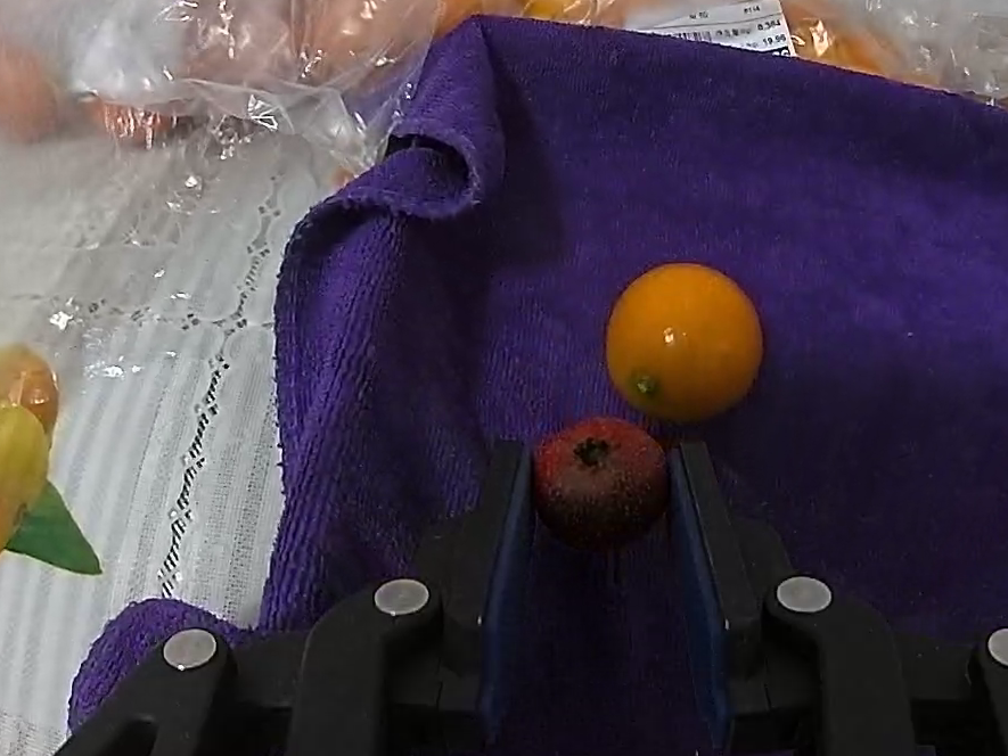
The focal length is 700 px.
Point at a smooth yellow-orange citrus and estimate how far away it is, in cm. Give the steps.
Pixel: (685, 338)
Edge pixels: (605, 343), (763, 343)
Size in pixels = 763 - 605 = 158 px
Physical size ≈ 3.4 cm
Distance = focal length · physical size / size in pixels = 700 · 3.4 / 158 = 15.1 cm
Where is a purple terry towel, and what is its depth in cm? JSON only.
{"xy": [895, 224], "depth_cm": 21.4}
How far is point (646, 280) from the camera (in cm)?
14.5
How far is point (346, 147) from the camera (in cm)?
16.8
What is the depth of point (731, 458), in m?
0.148
